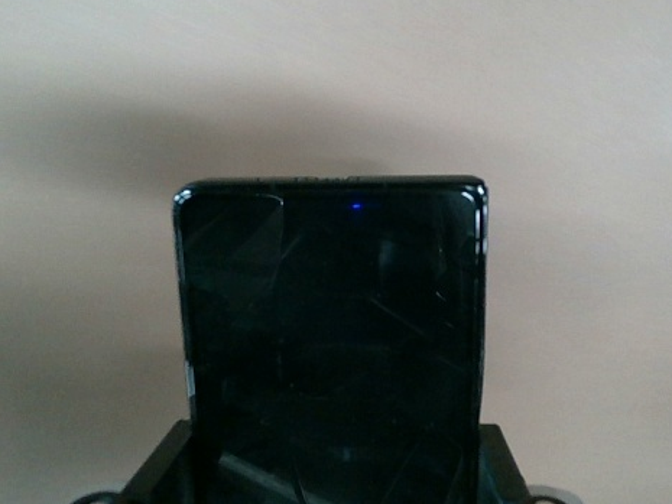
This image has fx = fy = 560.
Determine whether the spot at pixel column 402, row 195 is positioned farther from the camera than the spot at pixel column 653, row 130. Answer yes or no. No
what's the real distance the long slim black slab phone seen at column 333, row 373 to the spot at pixel column 653, row 130
No need to be exact. About 17 cm, straight-line.
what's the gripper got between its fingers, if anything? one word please phone
camera to the long slim black slab phone seen at column 333, row 373 distance pls
No need to be exact. The long slim black slab phone seen at column 333, row 373 sits about 14 cm away.
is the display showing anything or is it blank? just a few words blank, apart from a small blue glow
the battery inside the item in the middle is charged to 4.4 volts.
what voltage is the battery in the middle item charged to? it's charged to 4.4 volts.
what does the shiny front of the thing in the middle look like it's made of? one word glass
